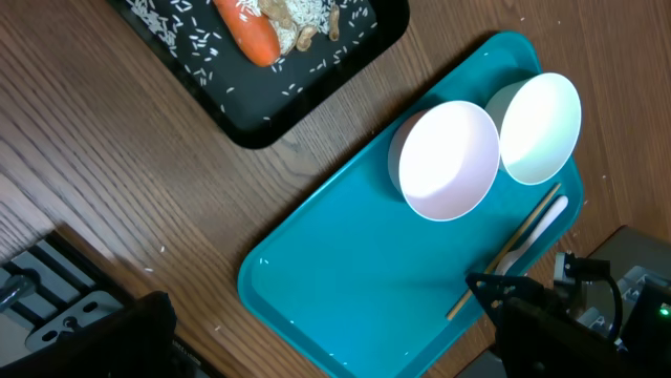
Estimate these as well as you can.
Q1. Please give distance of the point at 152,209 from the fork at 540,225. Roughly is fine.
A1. They're about 19 inches apart.

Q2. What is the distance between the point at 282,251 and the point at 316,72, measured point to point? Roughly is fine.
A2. Estimated: 7 inches.

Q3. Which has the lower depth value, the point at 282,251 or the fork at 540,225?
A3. That would be the point at 282,251.

